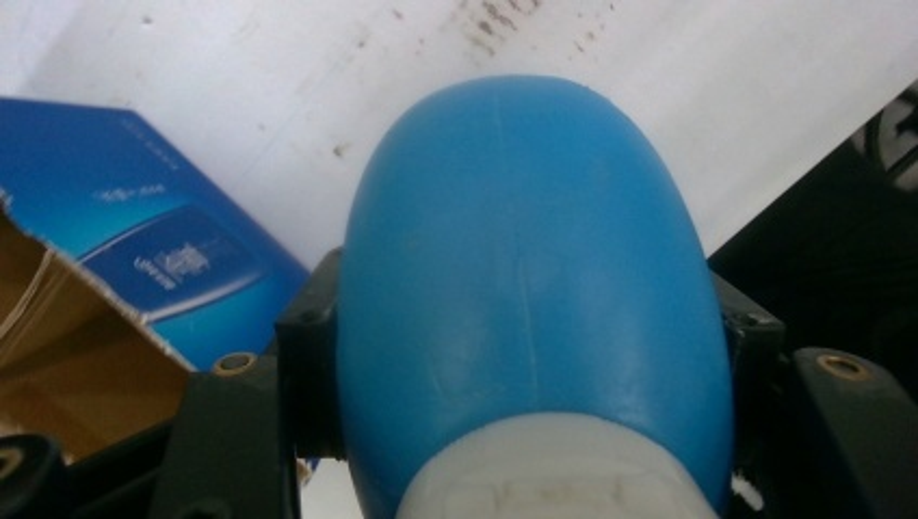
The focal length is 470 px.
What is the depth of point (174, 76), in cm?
33.3
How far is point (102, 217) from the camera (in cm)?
23.5
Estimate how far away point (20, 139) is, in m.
0.229
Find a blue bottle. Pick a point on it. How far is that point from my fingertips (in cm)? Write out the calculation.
Where the fingertips would meet: at (499, 291), depth ~ 11.4 cm
Blue bottle: at (531, 340), depth ~ 6.7 cm
Ahead = object depth - fingertip depth = 6.7 - 11.4 = -4.7 cm
Right of the fingertips ~ 0.1 cm
Down from the fingertips ~ 0.4 cm
Distance = sqrt(ahead**2 + right**2 + down**2) = sqrt((-4.7)**2 + 0.1**2 + 0.4**2) = 4.7 cm
